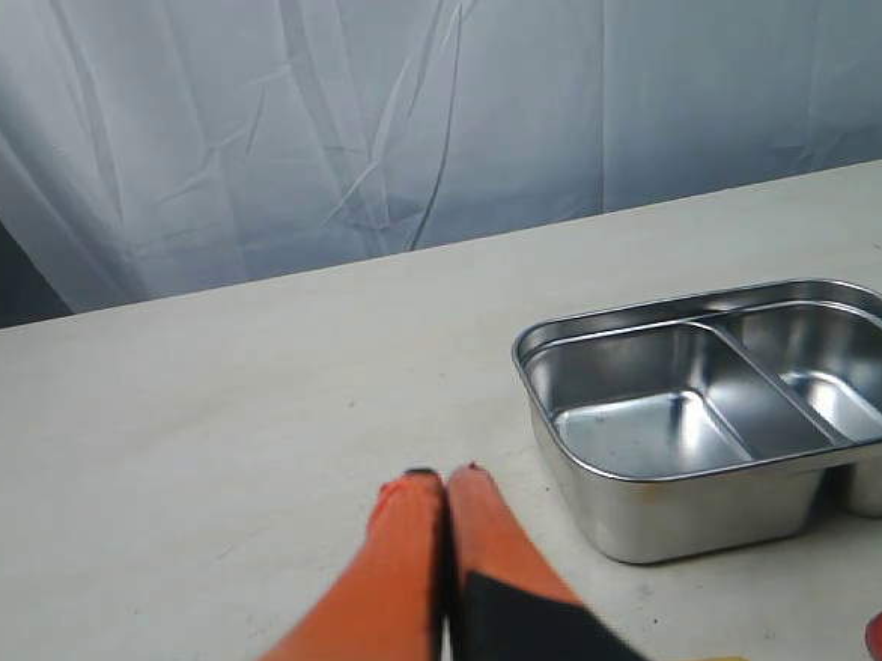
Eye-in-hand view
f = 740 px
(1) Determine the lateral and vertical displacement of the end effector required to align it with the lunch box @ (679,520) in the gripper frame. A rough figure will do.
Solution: 10 cm to the right, then 12 cm down
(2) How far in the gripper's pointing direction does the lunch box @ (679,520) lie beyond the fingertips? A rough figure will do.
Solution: about 17 cm
